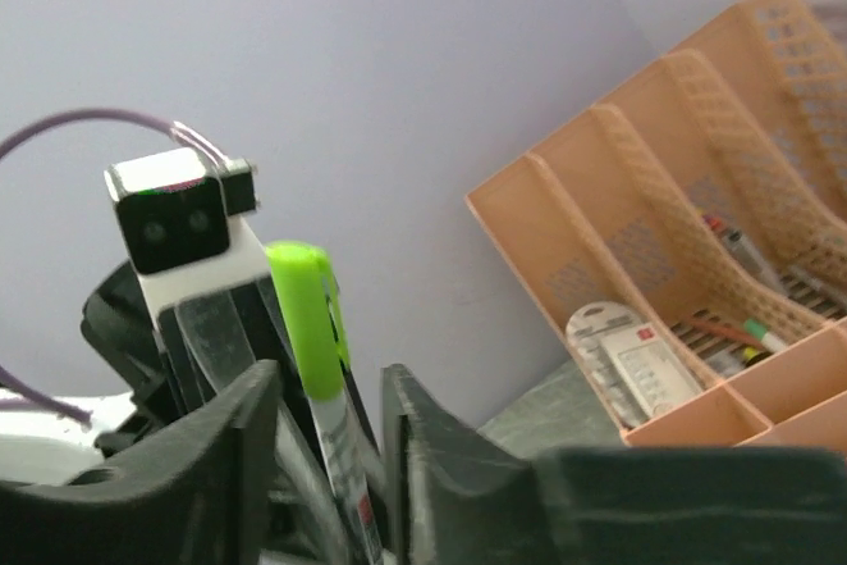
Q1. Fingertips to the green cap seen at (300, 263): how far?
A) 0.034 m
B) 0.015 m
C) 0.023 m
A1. A

